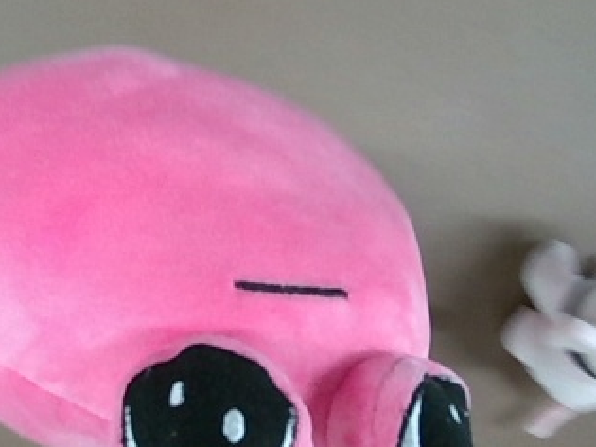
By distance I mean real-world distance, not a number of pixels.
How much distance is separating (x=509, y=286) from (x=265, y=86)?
0.782ft

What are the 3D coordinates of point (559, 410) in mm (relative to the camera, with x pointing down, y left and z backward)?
(142, -198, -553)

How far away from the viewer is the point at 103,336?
17.4 centimetres

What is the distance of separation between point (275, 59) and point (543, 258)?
0.242m

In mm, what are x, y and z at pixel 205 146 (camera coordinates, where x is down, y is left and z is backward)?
(-21, 26, -205)

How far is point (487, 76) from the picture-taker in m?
0.543

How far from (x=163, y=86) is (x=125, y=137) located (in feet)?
0.118

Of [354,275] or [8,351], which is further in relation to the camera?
[354,275]

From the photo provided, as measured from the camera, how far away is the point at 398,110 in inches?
20.89

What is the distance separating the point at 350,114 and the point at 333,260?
33.5 centimetres

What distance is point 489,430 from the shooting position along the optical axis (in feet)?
1.881

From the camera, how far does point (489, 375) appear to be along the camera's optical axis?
568mm

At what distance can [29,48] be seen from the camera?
1.554ft

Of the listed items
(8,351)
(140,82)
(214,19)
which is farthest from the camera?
(214,19)

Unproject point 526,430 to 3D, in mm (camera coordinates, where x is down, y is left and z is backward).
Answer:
(167, -183, -582)

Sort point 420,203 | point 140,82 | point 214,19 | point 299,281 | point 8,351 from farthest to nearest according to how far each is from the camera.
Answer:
point 420,203 → point 214,19 → point 140,82 → point 299,281 → point 8,351

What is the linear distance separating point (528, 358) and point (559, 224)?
10.5cm

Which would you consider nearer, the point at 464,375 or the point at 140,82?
the point at 140,82

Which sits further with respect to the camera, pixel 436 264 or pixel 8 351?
pixel 436 264

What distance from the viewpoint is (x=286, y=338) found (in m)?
0.187

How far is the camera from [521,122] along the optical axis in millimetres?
552

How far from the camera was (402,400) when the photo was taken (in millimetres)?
179

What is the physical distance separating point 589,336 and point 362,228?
257mm
